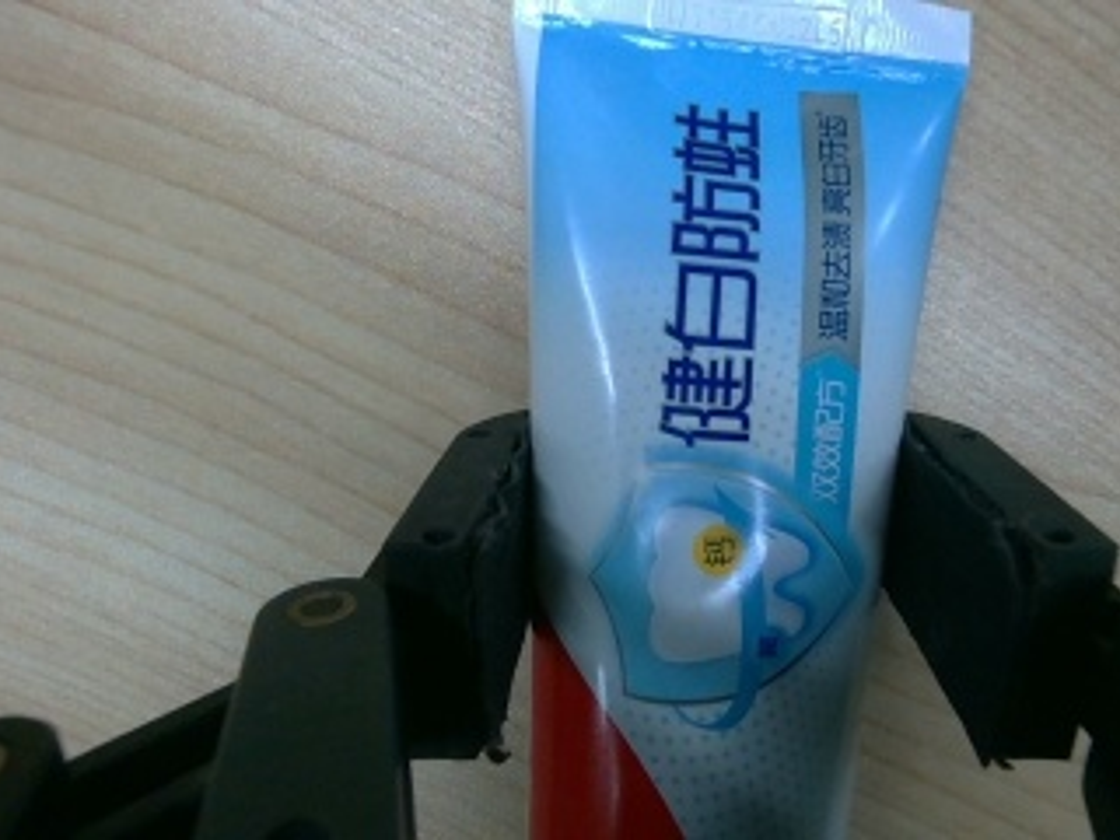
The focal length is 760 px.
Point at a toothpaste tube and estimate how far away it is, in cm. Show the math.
Location: (740, 124)
Edge pixels: (533, 420), (897, 420)
Size in the image = 897 - 533 = 364 px
Physical size ≈ 3.8 cm
Distance = focal length × physical size / size in the image = 760 × 3.8 / 364 = 7.9 cm
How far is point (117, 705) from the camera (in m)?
0.113
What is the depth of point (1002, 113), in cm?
10.3
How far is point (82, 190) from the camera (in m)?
0.106
